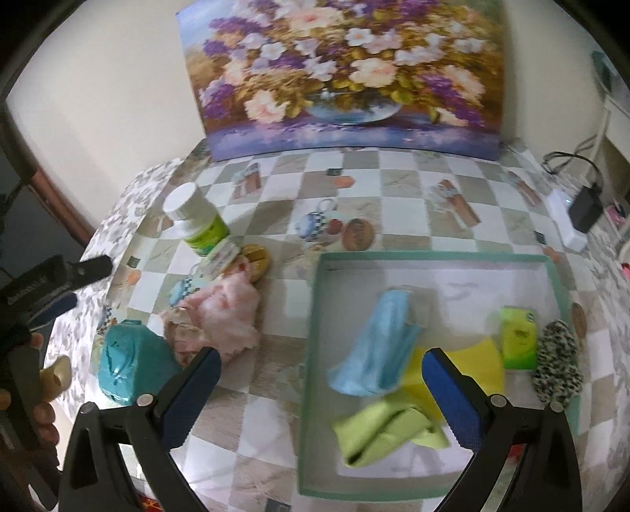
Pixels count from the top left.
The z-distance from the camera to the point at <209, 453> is 18.4 cm.
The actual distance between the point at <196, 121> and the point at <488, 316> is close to 69.6 cm.
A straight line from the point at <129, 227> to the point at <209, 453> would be 49.1 cm long.
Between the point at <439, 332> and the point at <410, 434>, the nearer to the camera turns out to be the point at <410, 434>.
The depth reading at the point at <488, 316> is 20.9 cm.
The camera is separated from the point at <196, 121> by 45.5 cm.
